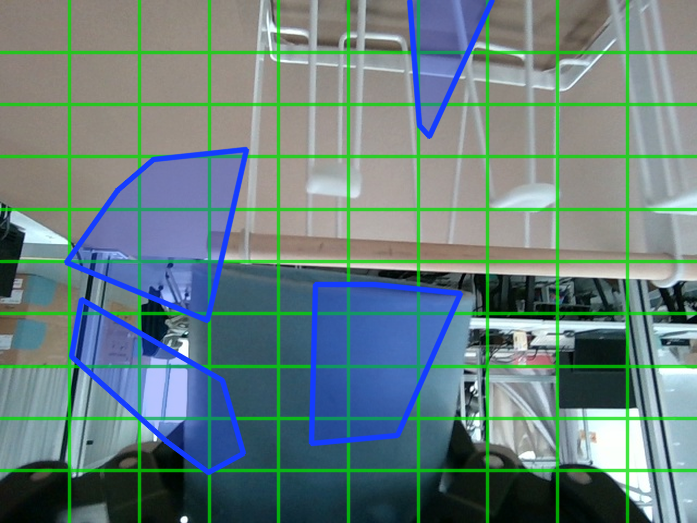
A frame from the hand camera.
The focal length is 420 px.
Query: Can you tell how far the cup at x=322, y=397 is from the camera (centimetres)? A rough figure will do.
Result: roughly 8 centimetres
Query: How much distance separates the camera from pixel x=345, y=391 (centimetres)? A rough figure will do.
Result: roughly 8 centimetres
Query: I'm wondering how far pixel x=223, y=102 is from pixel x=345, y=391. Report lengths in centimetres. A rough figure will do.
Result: roughly 35 centimetres
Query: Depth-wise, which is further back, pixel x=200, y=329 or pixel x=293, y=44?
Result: pixel x=293, y=44
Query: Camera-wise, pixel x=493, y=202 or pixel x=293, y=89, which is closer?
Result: pixel x=493, y=202
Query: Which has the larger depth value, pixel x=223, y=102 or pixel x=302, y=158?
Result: pixel x=302, y=158
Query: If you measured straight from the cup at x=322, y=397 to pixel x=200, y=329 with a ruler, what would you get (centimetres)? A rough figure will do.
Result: roughly 3 centimetres
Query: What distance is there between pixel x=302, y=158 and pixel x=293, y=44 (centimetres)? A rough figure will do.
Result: roughly 17 centimetres
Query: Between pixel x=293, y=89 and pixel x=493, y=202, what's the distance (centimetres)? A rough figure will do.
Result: roughly 23 centimetres
